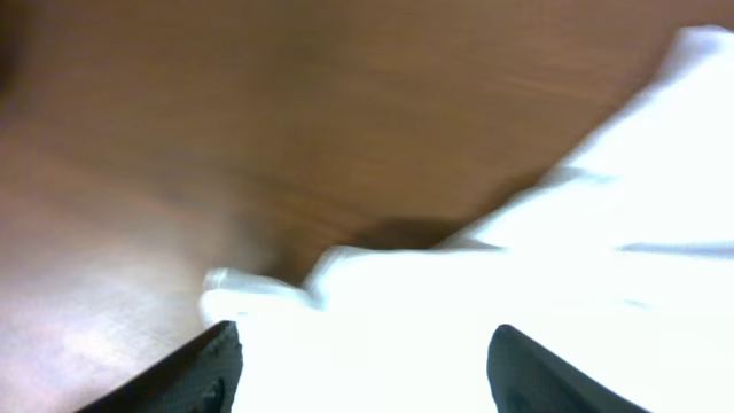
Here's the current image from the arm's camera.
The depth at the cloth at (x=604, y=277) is 0.267 meters.
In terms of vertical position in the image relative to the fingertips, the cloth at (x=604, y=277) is further up.
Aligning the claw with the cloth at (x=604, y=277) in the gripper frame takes 0.174 meters to the right and 0.087 meters down.
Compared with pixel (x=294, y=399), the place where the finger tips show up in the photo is higher.
